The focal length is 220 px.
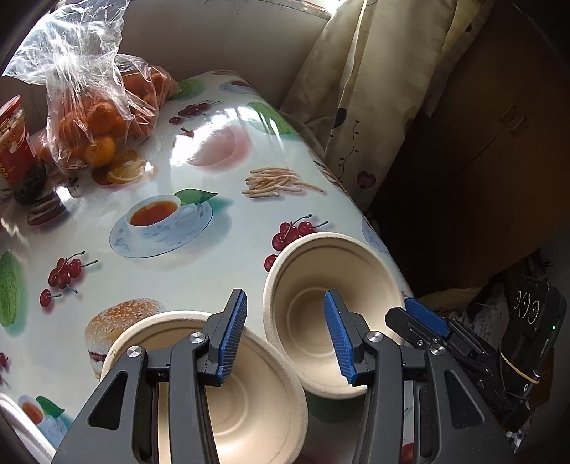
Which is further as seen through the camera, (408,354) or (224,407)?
(224,407)

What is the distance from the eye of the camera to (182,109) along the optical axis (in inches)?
10.88

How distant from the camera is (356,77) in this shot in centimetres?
29.3

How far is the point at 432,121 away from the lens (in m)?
0.577

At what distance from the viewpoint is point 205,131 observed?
26.2 centimetres

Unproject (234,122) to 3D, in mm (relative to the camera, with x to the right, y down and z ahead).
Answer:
(-71, -169, 279)

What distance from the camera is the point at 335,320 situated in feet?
0.308

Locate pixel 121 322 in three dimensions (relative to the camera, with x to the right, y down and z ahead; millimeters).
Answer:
(-137, 70, 137)

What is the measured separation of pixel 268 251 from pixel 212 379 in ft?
0.506

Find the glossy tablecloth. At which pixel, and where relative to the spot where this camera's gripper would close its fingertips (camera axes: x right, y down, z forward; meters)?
[200, 142], offset (-0.109, -0.160, 0.121)

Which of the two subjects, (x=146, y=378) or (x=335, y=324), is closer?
(x=146, y=378)

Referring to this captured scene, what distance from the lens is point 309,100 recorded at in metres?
0.504

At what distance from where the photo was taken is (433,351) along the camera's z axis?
6.0cm

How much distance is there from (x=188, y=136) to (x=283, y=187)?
0.152 metres

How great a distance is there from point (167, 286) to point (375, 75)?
43.3cm

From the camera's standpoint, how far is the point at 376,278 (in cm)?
18.8

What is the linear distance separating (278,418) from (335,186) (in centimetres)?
26.0

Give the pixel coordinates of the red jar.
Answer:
[13, 150]

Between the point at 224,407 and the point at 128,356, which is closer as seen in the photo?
the point at 128,356
